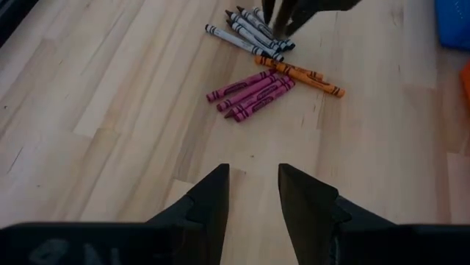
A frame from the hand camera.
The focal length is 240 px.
- hand-frame displacement to the orange crayons at (299, 75): 2 in right, 1 in up, 7 in forward
- claw tip to the pink crayons at (250, 91) distance: 7 in
